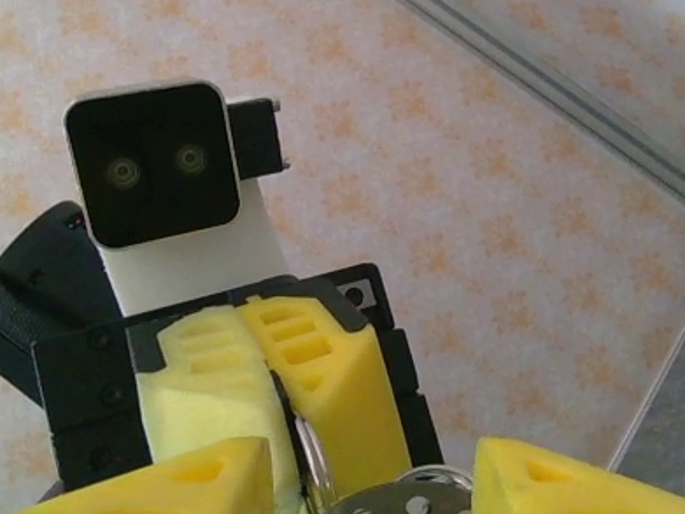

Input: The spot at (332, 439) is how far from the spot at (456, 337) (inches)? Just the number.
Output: 27.9
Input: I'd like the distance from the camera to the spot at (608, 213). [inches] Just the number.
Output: 33.1
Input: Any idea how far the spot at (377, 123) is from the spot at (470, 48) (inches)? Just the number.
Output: 6.0
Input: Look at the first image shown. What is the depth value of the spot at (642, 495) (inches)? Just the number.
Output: 2.9
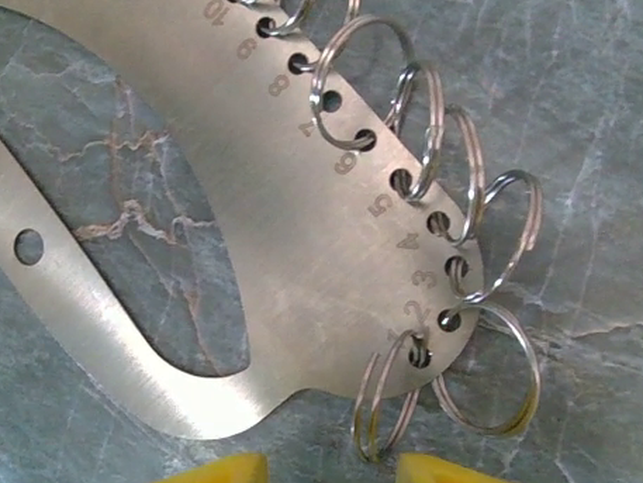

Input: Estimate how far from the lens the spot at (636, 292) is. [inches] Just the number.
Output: 3.6
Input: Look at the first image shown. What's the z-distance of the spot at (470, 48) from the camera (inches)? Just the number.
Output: 32.5
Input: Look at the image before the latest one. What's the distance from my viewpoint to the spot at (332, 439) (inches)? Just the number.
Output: 4.8
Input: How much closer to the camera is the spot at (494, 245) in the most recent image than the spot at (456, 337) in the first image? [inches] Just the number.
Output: 28.2
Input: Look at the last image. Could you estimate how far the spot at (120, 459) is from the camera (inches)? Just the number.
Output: 4.5
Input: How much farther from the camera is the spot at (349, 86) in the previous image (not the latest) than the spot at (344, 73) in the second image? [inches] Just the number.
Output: 27.9
